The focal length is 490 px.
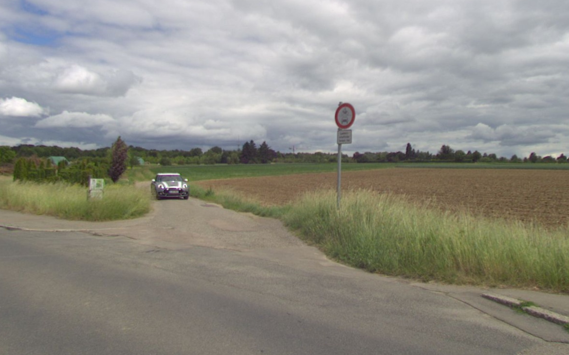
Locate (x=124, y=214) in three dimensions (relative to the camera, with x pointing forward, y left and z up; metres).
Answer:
(15.74, 5.11, -1.14)

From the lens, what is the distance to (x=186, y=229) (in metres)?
12.8

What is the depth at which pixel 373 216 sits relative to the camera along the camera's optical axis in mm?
9514

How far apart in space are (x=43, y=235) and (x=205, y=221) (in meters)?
4.18

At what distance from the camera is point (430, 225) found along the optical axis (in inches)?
383

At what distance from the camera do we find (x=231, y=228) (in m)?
12.5

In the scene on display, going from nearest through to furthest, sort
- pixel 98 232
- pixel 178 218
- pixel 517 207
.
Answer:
1. pixel 98 232
2. pixel 178 218
3. pixel 517 207

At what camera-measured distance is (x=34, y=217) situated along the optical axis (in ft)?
50.3

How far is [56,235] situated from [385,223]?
7.84 meters

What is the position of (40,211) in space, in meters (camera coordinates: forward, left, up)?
(16.19, 8.01, -1.07)

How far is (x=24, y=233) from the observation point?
39.4 feet

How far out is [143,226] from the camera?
13485 millimetres

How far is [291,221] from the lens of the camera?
1285 cm

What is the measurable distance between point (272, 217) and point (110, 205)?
506cm

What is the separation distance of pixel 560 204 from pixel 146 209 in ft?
65.3

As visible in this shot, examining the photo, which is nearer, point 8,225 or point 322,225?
point 322,225

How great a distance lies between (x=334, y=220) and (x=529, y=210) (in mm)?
15609

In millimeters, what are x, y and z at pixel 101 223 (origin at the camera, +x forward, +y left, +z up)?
(14133, 5233, -1278)

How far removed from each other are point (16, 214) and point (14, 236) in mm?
5693

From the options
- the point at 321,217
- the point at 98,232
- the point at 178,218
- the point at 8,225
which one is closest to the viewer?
the point at 321,217

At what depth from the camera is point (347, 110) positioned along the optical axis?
10936 mm

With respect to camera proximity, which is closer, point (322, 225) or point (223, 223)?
point (322, 225)

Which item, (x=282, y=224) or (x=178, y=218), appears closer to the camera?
(x=282, y=224)
